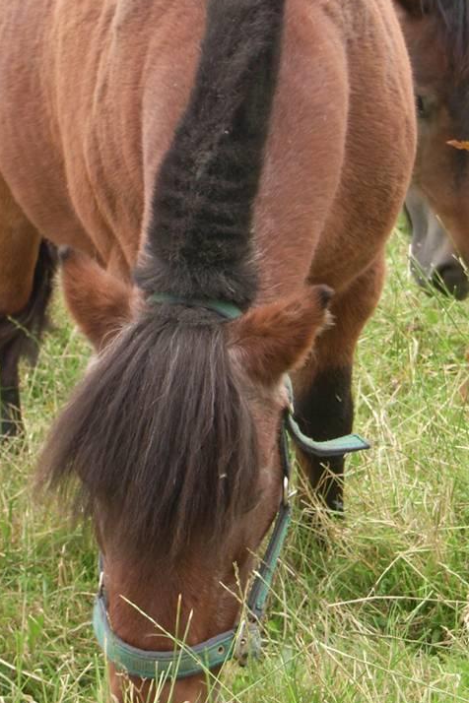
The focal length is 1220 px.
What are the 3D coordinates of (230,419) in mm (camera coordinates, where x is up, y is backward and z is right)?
(-114, -2020, -7)

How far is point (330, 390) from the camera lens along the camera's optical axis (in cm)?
328

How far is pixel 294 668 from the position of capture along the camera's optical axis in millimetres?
2574

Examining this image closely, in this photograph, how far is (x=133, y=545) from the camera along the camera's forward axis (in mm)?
2070

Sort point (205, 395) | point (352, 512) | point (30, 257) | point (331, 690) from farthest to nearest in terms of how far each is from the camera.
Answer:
point (30, 257), point (352, 512), point (331, 690), point (205, 395)

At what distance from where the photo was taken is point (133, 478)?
2023mm

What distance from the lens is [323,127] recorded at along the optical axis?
95.7 inches

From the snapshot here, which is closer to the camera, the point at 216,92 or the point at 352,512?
the point at 216,92

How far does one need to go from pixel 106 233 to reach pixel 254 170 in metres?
0.95

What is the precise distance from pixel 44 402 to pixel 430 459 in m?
1.67

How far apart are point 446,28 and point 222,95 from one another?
280 centimetres

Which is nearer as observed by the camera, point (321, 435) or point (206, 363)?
point (206, 363)

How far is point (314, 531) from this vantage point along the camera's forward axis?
3.17 metres

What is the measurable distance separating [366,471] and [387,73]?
119cm

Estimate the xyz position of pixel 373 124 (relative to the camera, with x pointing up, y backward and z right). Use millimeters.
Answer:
(510, -2743, 313)

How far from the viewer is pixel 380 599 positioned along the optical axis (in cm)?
304

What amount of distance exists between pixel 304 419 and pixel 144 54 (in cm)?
115

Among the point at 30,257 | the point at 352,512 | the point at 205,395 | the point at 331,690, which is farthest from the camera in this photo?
the point at 30,257

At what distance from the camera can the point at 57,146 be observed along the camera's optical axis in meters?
3.54

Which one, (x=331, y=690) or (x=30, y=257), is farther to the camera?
(x=30, y=257)

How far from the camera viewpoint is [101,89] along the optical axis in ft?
9.57

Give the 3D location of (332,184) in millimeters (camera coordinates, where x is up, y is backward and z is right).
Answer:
(341, -2492, 200)

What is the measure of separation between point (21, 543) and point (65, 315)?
1690 mm
